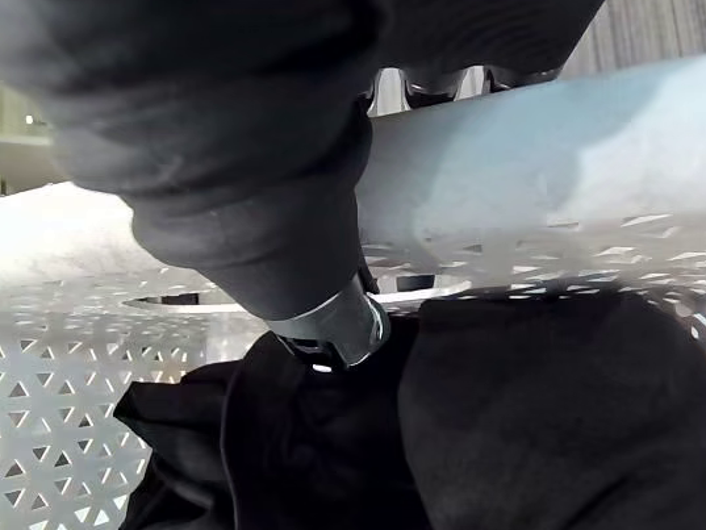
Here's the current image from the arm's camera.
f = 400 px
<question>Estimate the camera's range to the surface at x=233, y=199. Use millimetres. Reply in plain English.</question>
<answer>It's roughly 58 millimetres from the lens.</answer>
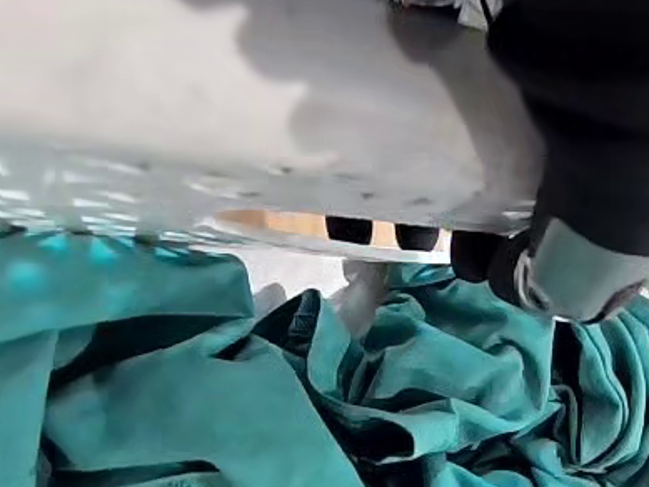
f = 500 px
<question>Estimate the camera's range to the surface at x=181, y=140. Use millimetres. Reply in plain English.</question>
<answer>It's roughly 64 millimetres from the lens.</answer>
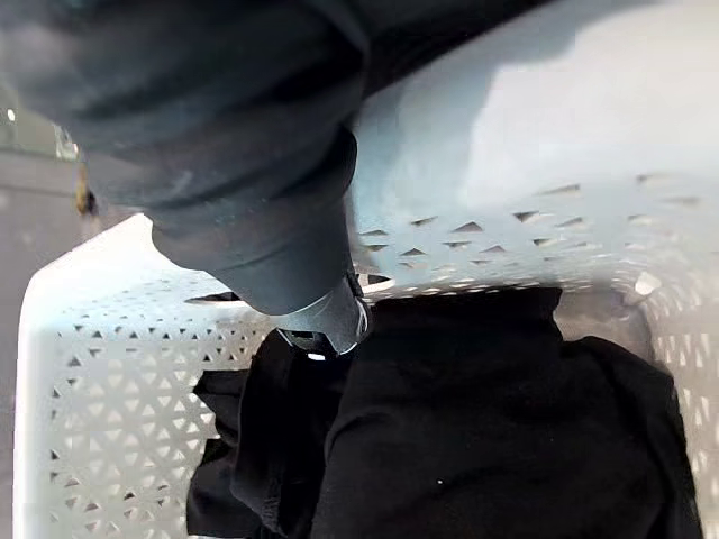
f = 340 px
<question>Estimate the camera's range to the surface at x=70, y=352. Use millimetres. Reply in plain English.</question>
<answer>It's roughly 170 millimetres from the lens.</answer>
